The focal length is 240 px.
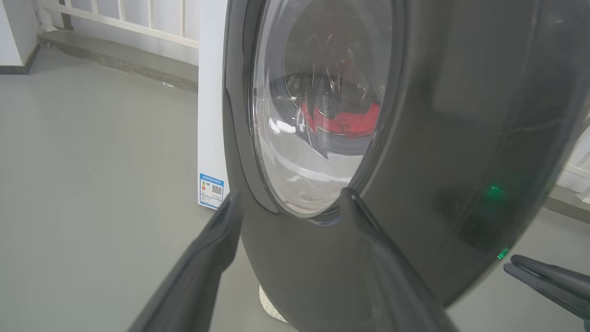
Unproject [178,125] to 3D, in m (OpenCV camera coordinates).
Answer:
(-0.480, -0.167, 0.968)

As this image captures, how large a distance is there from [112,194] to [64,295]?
0.918ft

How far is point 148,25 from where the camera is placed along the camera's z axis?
111.3 centimetres

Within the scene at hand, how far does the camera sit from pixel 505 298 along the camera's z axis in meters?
0.649

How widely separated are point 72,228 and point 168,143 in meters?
0.407

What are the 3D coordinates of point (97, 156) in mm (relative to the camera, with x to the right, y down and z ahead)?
(-636, -31, 744)

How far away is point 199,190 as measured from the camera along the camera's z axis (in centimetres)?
63.3

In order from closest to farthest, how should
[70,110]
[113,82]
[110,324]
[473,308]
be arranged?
[110,324] < [473,308] < [70,110] < [113,82]

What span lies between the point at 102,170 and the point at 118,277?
382 millimetres

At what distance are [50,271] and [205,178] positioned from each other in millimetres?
353

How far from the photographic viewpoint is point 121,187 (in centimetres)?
67.0

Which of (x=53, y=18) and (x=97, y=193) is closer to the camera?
(x=97, y=193)

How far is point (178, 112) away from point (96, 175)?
1.464 ft

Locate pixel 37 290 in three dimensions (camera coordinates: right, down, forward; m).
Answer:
(-0.483, 0.235, 0.419)

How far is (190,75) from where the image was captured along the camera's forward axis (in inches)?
44.77

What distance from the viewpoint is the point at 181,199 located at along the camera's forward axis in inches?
27.00

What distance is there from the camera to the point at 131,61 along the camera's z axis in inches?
44.64

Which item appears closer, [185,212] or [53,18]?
[185,212]

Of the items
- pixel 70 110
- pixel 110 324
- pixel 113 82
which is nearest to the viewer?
pixel 110 324

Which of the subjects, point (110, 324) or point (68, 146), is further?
point (68, 146)

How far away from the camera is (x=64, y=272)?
0.459m

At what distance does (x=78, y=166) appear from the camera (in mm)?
694

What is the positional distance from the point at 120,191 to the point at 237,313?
47.2 cm
